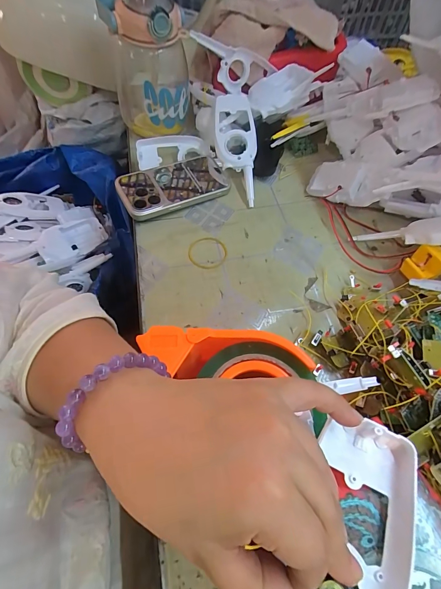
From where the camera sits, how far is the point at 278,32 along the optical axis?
1.476 ft

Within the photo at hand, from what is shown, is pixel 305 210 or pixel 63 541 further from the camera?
pixel 305 210

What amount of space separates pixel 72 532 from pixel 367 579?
20.5 cm

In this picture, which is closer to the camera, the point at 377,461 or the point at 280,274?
the point at 377,461

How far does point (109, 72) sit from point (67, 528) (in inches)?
29.42

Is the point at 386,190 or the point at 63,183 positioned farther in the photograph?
the point at 63,183

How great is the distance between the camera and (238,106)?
0.432 metres

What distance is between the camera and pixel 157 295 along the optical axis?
34.5 centimetres

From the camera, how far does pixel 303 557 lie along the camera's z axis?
0.115m

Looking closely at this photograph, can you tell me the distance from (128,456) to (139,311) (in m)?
0.218

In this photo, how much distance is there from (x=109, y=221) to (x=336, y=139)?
0.423 meters

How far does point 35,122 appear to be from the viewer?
0.917 metres

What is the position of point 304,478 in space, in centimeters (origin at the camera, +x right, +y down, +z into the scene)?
(3.4, 7.4, 12.2)

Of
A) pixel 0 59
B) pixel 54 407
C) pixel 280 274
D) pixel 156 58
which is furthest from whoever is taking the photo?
pixel 0 59

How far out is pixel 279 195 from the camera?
44.2cm

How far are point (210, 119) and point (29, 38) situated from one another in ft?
1.823

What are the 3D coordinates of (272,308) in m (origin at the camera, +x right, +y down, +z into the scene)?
(0.059, 0.016, 0.342)

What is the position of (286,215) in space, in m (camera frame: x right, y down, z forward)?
(0.092, -0.111, 0.426)

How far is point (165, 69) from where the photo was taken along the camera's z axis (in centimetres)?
53.8

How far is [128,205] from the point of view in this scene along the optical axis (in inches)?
15.30

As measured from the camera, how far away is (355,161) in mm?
414

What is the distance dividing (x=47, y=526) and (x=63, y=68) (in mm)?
870

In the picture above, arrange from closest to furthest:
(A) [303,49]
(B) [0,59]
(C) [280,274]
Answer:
(C) [280,274]
(A) [303,49]
(B) [0,59]
